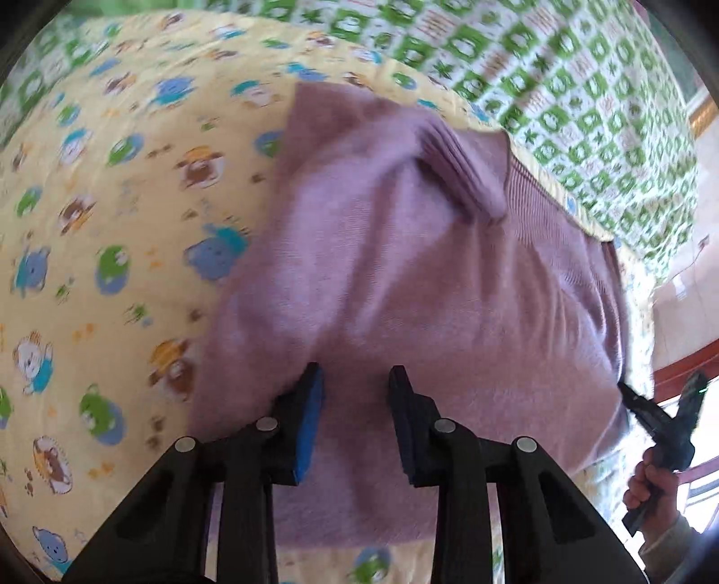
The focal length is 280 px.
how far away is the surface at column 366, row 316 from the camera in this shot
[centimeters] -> Somewhere near 12.3 cm.
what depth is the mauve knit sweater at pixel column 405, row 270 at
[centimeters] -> About 13.9 cm from the camera.
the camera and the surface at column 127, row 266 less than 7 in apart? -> yep
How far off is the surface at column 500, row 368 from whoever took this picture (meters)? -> 0.144 m.
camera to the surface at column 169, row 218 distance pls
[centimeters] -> Around 11.4 cm.
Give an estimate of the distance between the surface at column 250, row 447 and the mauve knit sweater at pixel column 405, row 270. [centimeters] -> Approximately 10.7 cm.
